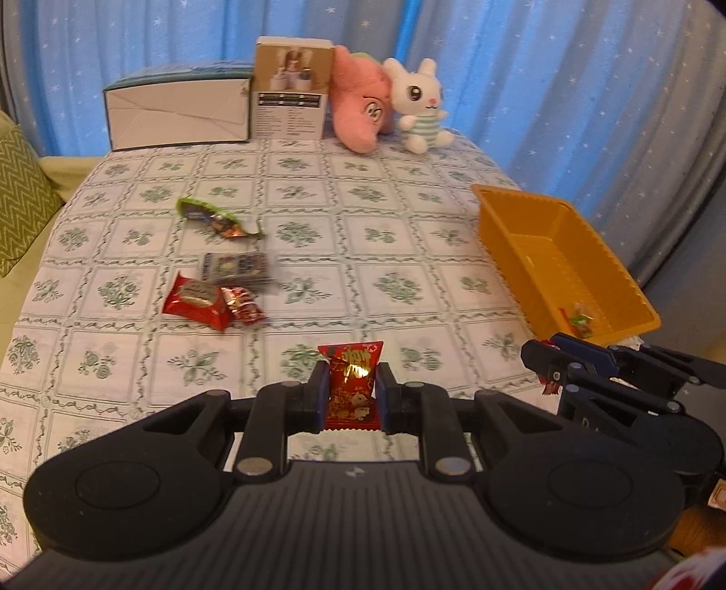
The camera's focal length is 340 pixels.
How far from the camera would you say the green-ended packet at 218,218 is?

35.7 cm.

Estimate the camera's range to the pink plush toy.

55.4 cm.

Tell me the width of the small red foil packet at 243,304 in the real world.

2.6 cm.

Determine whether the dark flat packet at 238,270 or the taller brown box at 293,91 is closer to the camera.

The dark flat packet.

